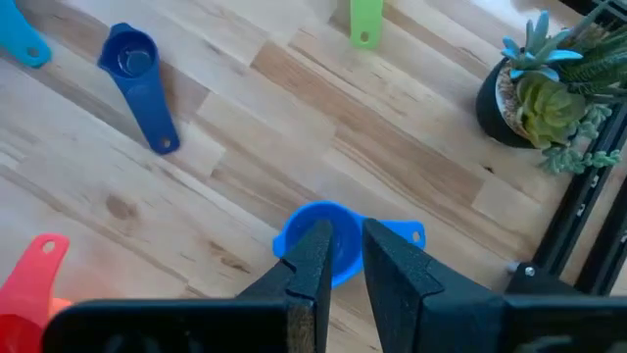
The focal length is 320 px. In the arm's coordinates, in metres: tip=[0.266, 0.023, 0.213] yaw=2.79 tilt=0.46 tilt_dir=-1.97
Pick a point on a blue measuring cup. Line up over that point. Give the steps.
Blue measuring cup: pixel (345, 239)
Going straight down, the gripper lands at: (324, 215)
Offset right in the picture ~ 0.018 m
Offset up in the picture ~ -0.021 m
Picture right, in the arm's axes = (cos(yaw), sin(yaw)) = (cos(2.79), sin(2.79)) = (-0.939, 0.344)
Picture up, in the arm's axes = (-sin(yaw), cos(yaw)) = (-0.344, -0.939)
Move = offset right * picture right + offset up * picture up = 0.018 * (-0.939, 0.344) + (-0.021) * (-0.344, -0.939) = (-0.010, 0.026) m
Goal = tip + move = (0.266, 0.023) + (-0.010, 0.026) = (0.256, 0.049) m
Length of the move = sqrt((-0.010)**2 + 0.026**2) = 0.028 m
Already lined up (within 0.02 m)? 0.028 >= 0.02, so no
